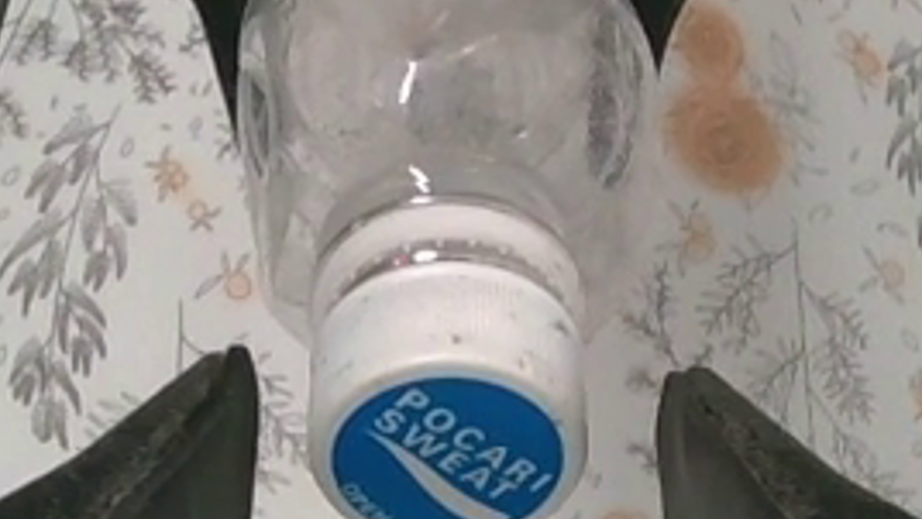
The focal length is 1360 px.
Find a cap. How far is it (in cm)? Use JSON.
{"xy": [445, 331], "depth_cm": 13.5}
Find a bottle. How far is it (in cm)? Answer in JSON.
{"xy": [445, 53], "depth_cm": 16.7}
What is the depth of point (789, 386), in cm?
46.2
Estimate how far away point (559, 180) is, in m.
0.168
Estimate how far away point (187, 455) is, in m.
0.113
